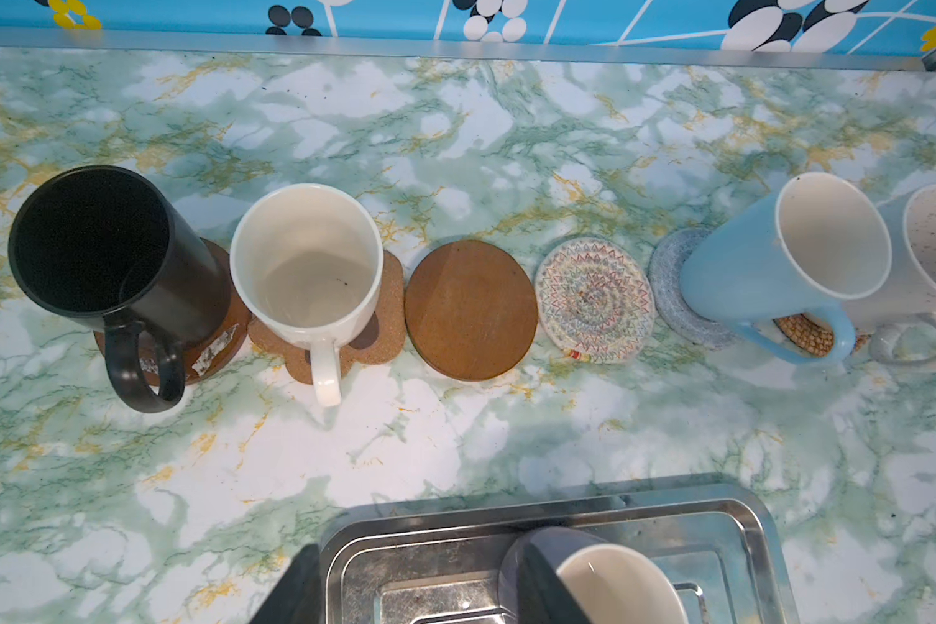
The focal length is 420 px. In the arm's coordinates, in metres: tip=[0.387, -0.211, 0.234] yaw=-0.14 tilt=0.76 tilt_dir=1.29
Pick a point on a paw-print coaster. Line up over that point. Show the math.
Paw-print coaster: at (374, 341)
Going straight down, the gripper lands at: (367, 493)
Error right in the picture ≈ 0.002 m
Error up in the picture ≈ 0.107 m
Picture right, in the arm's axes = (cos(yaw), sin(yaw)) = (cos(-0.14), sin(-0.14)) = (0.990, -0.140)
Picture up, in the arm's axes = (-sin(yaw), cos(yaw)) = (0.140, 0.990)
Move = error right × picture right + error up × picture up = 0.002 × (0.990, -0.140) + 0.107 × (0.140, 0.990) = (0.017, 0.106) m
New position = tip + move = (0.387, -0.211) + (0.017, 0.106) = (0.404, -0.105) m
Distance to move = √(0.017² + 0.106²) = 0.107 m
Already lined up (within 0.02 m)? 0.107 ≥ 0.02, so no
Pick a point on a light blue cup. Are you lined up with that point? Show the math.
Light blue cup: at (749, 271)
Going straight down, the gripper lands at: (367, 493)
Error right in the picture ≈ 0.255 m
Error up in the picture ≈ 0.140 m
Picture right, in the arm's axes = (cos(yaw), sin(yaw)) = (cos(-0.14), sin(-0.14)) = (0.990, -0.140)
Picture up, in the arm's axes = (-sin(yaw), cos(yaw)) = (0.140, 0.990)
Move = error right × picture right + error up × picture up = 0.255 × (0.990, -0.140) + 0.140 × (0.140, 0.990) = (0.272, 0.103) m
New position = tip + move = (0.387, -0.211) + (0.272, 0.103) = (0.659, -0.108) m
Distance to move = √(0.272² + 0.103²) = 0.291 m
Lined up (within 0.02 m)? 0.291 ≥ 0.02, so no
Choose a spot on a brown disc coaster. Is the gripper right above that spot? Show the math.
Brown disc coaster: at (213, 348)
Going straight down, the gripper lands at: (367, 493)
Error right in the picture ≈ -0.117 m
Error up in the picture ≈ 0.097 m
Picture right, in the arm's axes = (cos(yaw), sin(yaw)) = (cos(-0.14), sin(-0.14)) = (0.990, -0.140)
Picture up, in the arm's axes = (-sin(yaw), cos(yaw)) = (0.140, 0.990)
Move = error right × picture right + error up × picture up = -0.117 × (0.990, -0.140) + 0.097 × (0.140, 0.990) = (-0.102, 0.112) m
New position = tip + move = (0.387, -0.211) + (-0.102, 0.112) = (0.285, -0.099) m
Distance to move = √((-0.102)² + 0.112²) = 0.151 m
Lined up (within 0.02 m)? 0.151 ≥ 0.02, so no
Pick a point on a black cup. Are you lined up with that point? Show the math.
Black cup: at (102, 250)
Going straight down, the gripper lands at: (367, 493)
Error right in the picture ≈ -0.179 m
Error up in the picture ≈ 0.144 m
Picture right, in the arm's axes = (cos(yaw), sin(yaw)) = (cos(-0.14), sin(-0.14)) = (0.990, -0.140)
Picture up, in the arm's axes = (-sin(yaw), cos(yaw)) = (0.140, 0.990)
Move = error right × picture right + error up × picture up = -0.179 × (0.990, -0.140) + 0.144 × (0.140, 0.990) = (-0.157, 0.168) m
New position = tip + move = (0.387, -0.211) + (-0.157, 0.168) = (0.230, -0.043) m
Distance to move = √((-0.157)² + 0.168²) = 0.230 m
Lined up (within 0.02 m)? 0.230 ≥ 0.02, so no
